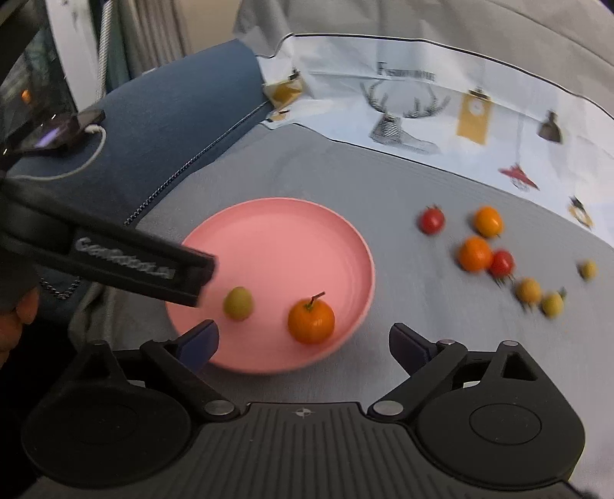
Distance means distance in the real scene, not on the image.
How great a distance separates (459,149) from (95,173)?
542 millimetres

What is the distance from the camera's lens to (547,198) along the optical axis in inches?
13.61

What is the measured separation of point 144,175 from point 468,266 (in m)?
0.397

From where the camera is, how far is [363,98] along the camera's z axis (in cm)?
52.7

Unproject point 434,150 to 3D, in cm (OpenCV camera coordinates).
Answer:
(21.9, -18.1, 42.8)

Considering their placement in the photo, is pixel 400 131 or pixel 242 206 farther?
pixel 400 131

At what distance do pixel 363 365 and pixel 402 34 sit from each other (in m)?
0.571

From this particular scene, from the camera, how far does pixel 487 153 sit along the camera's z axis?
1.363 feet

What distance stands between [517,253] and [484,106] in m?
0.325

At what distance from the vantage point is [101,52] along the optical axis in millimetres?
442

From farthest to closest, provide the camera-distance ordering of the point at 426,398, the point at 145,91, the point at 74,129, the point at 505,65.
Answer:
the point at 505,65, the point at 145,91, the point at 74,129, the point at 426,398

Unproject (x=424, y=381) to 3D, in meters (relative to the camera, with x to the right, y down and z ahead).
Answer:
(0.032, 0.033, 0.067)

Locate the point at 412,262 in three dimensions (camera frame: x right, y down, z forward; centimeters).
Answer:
(11.6, 0.5, 29.5)

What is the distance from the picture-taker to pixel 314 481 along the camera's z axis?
0.037 m

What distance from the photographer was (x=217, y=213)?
1.017 feet

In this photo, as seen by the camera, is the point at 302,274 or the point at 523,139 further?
the point at 523,139

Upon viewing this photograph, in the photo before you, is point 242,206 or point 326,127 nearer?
point 242,206

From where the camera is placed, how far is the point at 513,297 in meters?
0.252

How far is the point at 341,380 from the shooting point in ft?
0.723

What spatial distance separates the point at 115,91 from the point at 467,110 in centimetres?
62.6

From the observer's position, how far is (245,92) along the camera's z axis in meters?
0.455

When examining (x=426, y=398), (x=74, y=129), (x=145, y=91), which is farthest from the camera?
(x=145, y=91)

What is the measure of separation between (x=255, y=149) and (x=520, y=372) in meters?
0.430
